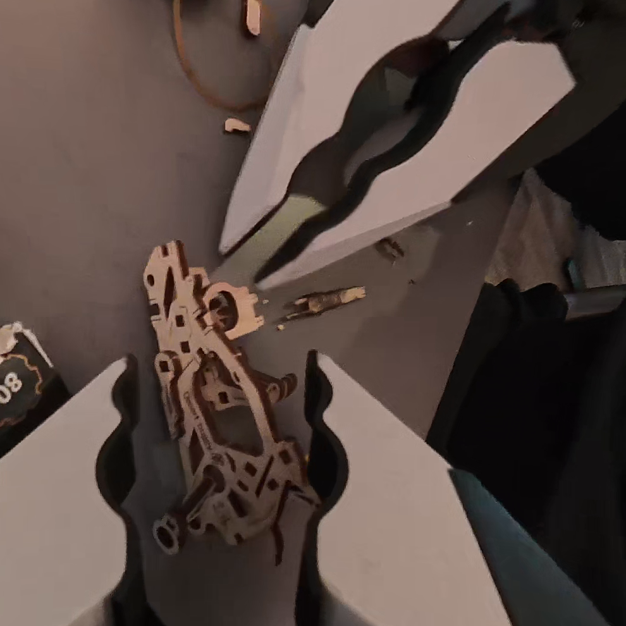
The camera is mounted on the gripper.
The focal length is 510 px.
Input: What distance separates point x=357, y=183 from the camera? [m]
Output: about 0.176 meters
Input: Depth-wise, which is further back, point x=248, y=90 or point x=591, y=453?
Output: point x=591, y=453
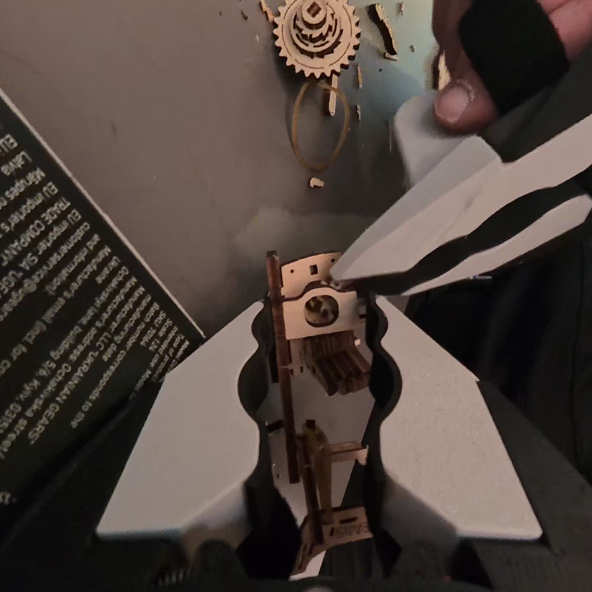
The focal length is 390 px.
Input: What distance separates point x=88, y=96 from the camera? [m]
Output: about 0.113 meters
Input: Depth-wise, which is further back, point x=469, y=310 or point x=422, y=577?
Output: point x=469, y=310
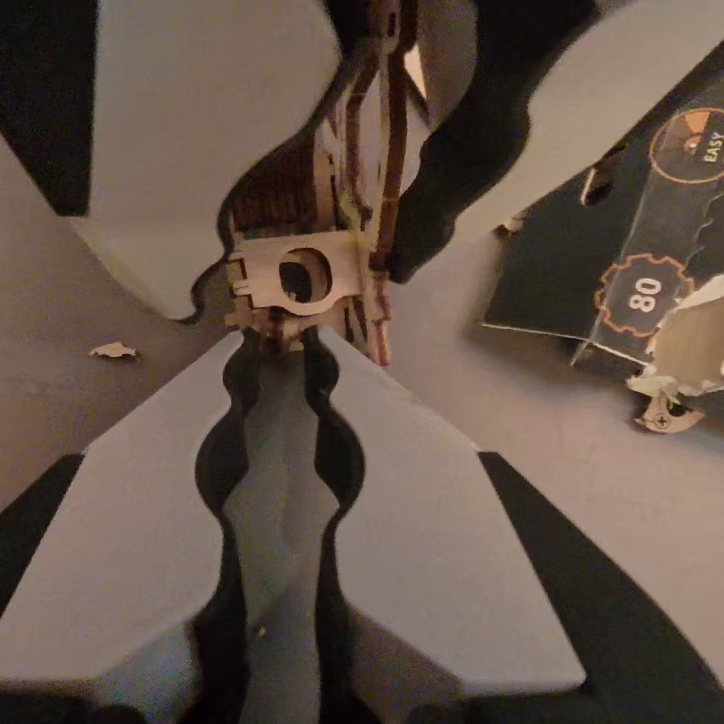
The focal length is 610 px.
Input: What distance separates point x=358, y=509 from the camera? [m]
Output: about 0.084 meters
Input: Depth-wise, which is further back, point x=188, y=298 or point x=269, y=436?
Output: point x=269, y=436
